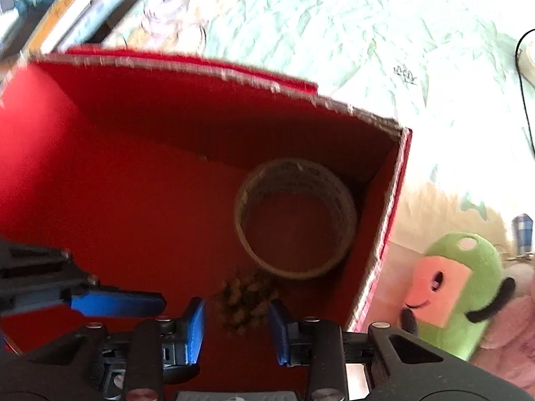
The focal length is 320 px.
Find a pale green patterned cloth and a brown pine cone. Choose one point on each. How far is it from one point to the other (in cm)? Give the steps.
Pale green patterned cloth: pixel (321, 15), depth: about 31.0 cm
Brown pine cone: pixel (245, 304), depth: about 22.8 cm
Gap in the image plane: about 32.6 cm
Depth gap = 31.0 - 22.8 = 8.2 cm
Distance = sqrt(gap in the image plane^2 + depth gap^2) = sqrt(32.6^2 + 8.2^2) = 33.6 cm
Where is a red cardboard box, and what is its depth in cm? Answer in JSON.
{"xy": [37, 155], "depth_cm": 25.5}
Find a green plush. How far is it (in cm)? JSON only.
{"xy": [457, 291], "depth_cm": 15.5}
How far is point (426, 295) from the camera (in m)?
0.178
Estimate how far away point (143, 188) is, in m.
0.279
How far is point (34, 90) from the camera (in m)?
0.219
